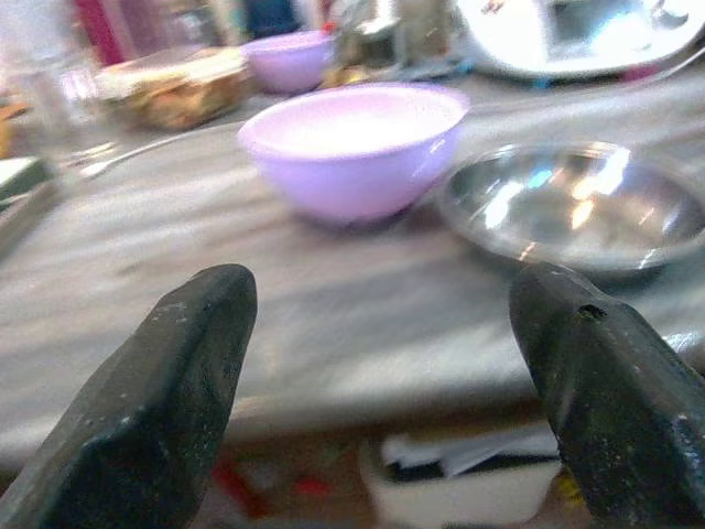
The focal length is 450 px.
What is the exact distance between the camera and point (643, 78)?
1.651 ft

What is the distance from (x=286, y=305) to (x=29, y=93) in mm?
374

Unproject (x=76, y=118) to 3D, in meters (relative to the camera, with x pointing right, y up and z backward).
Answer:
(-0.277, 0.149, -0.435)

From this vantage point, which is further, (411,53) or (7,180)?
(411,53)

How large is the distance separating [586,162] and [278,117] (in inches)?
8.15

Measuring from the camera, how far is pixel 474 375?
0.186 meters

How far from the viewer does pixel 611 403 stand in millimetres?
66

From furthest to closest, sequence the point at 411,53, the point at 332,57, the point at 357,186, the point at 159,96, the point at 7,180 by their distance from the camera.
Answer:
the point at 411,53, the point at 332,57, the point at 159,96, the point at 7,180, the point at 357,186

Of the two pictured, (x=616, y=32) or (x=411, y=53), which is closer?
(x=616, y=32)

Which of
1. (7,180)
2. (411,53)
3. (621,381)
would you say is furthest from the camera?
(411,53)

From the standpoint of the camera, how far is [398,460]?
0.652 m

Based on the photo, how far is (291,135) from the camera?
322 mm

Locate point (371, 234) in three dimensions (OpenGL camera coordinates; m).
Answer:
(0.009, 0.021, -0.277)

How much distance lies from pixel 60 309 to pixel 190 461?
226mm

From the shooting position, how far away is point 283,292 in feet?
0.785

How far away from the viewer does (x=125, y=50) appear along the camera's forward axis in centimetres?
52.5

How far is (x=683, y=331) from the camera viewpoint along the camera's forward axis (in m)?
0.194

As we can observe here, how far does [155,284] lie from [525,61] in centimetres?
46.3

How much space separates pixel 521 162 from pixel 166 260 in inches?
9.11

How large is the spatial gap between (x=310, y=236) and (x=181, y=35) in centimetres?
42.1

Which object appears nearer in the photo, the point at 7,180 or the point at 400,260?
the point at 400,260

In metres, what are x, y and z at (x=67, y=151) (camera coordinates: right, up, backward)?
(-0.294, 0.120, -0.448)

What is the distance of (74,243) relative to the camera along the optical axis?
30.9 centimetres
